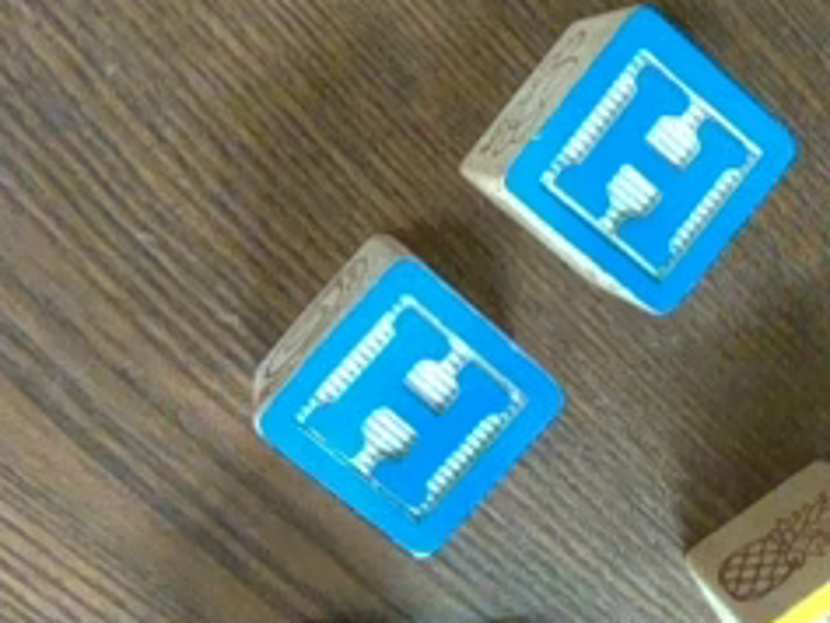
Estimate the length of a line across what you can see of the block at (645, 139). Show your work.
Real size ~ 3.1 cm
Edge pixels: (557, 249), (709, 61)
Apparent size = sqrt((709 - 557)**2 + (249 - 61)**2) = 242 px
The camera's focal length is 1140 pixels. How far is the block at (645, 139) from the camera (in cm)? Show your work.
Depth = focal length * real size / apparent size = 1140 * 3.1 / 242 = 14.6 cm
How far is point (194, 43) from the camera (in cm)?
16.3
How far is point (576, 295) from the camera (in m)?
0.181
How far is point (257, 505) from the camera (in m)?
0.177
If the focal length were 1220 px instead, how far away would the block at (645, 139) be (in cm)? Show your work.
Depth = focal length * real size / apparent size = 1220 * 3.1 / 242 = 15.6 cm
